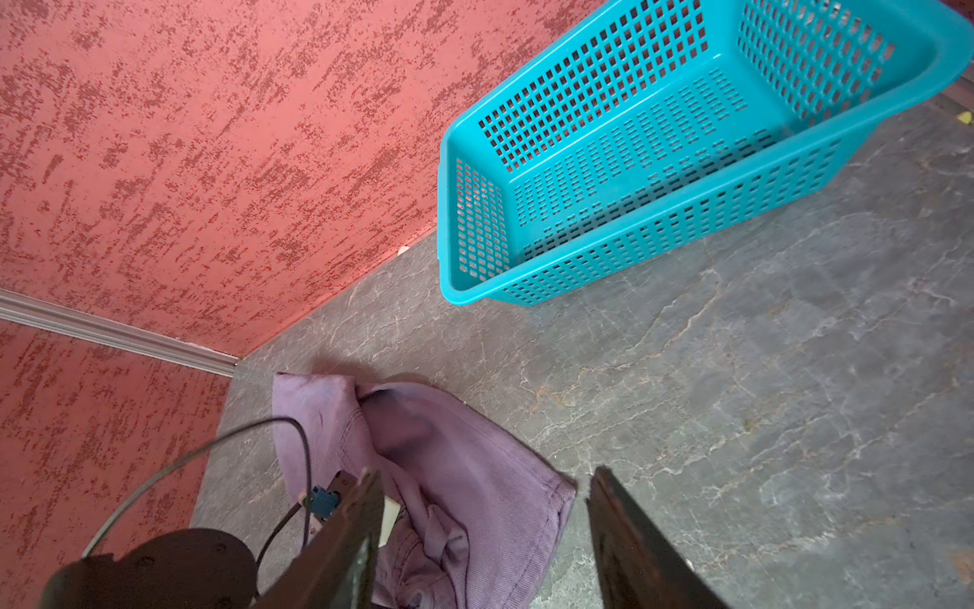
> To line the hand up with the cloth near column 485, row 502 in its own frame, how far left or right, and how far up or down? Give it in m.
0.002 metres to the right and 0.226 metres down
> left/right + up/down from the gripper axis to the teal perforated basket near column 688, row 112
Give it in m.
0.222 metres to the right and 0.092 metres up
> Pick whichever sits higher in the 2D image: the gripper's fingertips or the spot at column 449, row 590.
the gripper's fingertips
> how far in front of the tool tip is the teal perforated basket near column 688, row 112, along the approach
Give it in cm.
about 35.6 centimetres
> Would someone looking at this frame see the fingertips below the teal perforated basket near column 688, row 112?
yes
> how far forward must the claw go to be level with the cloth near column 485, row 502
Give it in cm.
about 15.3 centimetres
